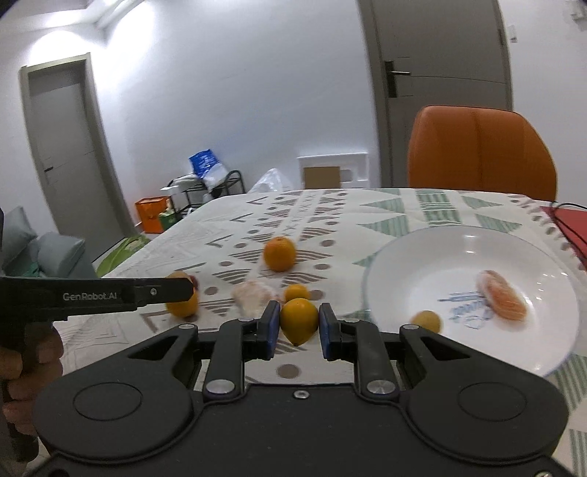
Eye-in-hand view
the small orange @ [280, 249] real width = 4 cm
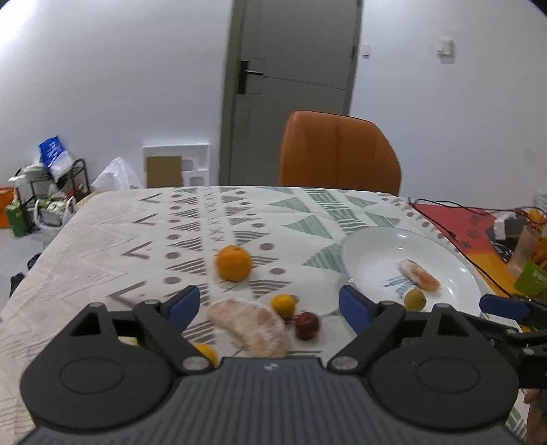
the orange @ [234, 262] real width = 4 cm
